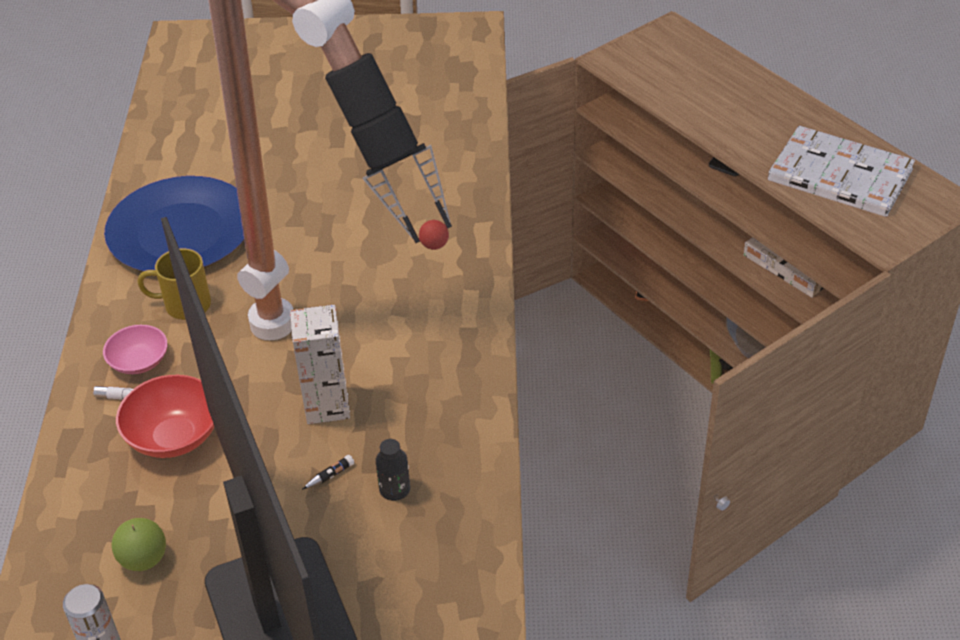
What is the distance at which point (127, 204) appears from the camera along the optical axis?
2593mm

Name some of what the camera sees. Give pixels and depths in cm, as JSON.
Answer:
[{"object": "marker", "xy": [331, 471], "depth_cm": 214.4}, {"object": "box", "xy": [320, 364], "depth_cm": 214.1}]

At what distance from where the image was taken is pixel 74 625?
6.085ft

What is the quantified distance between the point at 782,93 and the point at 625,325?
731 mm

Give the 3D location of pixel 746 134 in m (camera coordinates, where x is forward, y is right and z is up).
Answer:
(2.926, 0.548, 0.381)

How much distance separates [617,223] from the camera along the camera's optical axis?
3.335 metres

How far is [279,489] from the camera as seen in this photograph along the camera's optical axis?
2.142 meters

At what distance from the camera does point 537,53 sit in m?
4.300

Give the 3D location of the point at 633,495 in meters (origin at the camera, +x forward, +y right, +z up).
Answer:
(3.110, 0.335, -0.383)

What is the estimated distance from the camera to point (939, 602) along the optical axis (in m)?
2.895

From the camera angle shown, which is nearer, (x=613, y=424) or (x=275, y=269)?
(x=275, y=269)

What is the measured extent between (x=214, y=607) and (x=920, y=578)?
1.600m

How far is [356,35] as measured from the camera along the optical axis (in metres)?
2.989

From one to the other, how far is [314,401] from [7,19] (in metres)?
2.843

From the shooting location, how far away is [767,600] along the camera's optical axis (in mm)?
2910

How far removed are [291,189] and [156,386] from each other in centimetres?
55.0

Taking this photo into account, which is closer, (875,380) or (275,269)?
(275,269)

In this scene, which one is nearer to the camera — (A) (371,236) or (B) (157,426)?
(B) (157,426)
